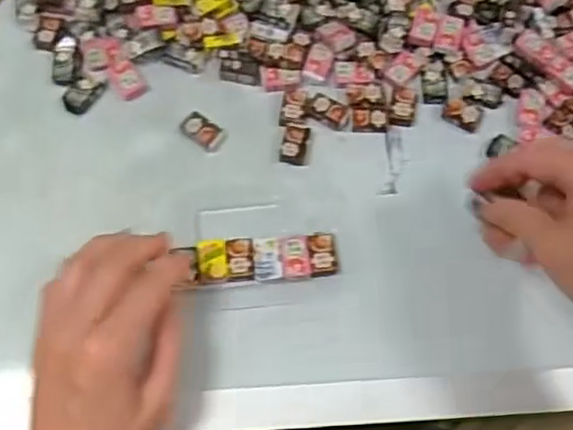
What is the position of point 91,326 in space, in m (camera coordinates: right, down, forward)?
(-0.095, 0.055, 0.329)

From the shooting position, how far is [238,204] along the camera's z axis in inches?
17.07

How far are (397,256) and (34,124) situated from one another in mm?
254

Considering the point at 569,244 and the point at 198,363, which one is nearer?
the point at 569,244

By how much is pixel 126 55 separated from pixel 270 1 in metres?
0.106

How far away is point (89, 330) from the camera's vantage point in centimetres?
32.8

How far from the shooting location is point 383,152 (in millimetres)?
451

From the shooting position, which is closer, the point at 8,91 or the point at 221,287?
the point at 221,287

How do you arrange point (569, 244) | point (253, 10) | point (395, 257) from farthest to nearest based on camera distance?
point (253, 10) → point (395, 257) → point (569, 244)

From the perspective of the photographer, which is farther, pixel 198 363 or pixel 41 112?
pixel 41 112

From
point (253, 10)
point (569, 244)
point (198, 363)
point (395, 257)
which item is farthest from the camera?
point (253, 10)

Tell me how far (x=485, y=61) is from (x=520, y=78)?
0.087 feet

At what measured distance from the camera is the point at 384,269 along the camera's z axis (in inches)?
16.74

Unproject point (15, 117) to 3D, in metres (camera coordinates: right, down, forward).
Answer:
(-0.181, -0.065, 0.447)

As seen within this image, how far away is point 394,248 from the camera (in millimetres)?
431

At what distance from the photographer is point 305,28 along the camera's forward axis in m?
0.472

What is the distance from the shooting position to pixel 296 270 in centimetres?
41.1

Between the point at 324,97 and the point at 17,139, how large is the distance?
205mm

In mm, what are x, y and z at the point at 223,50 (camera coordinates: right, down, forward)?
(-42, -111, 454)

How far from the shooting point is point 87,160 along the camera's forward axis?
441mm

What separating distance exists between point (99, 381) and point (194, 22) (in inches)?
10.10

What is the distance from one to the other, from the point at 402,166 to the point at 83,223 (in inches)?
8.29

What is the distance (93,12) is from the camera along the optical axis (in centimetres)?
46.5
